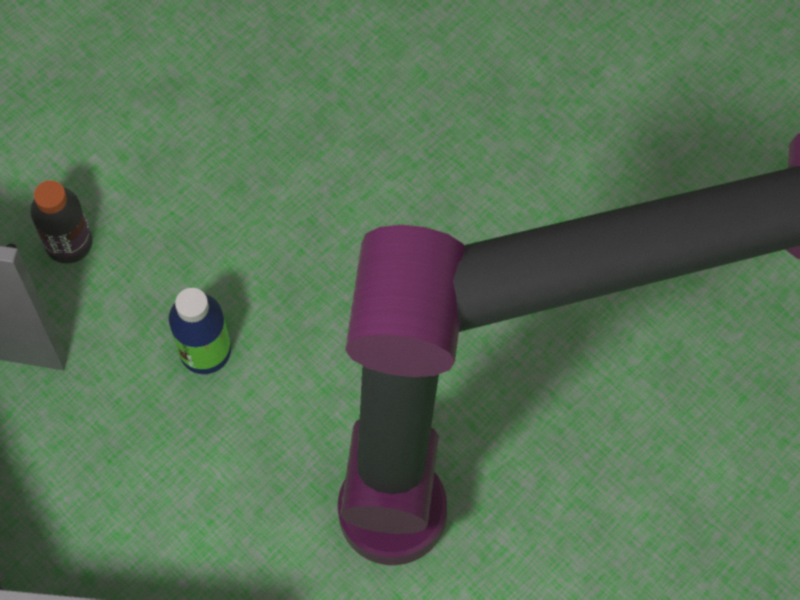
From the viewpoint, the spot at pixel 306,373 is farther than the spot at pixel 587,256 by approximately fifty-two centimetres.
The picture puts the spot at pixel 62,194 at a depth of one hundred ninety-nine centimetres.
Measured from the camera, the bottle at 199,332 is one hundred ninety-four centimetres away.
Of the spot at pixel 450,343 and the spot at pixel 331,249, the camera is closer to the spot at pixel 450,343.
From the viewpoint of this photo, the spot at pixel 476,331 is two hundred four centimetres away.
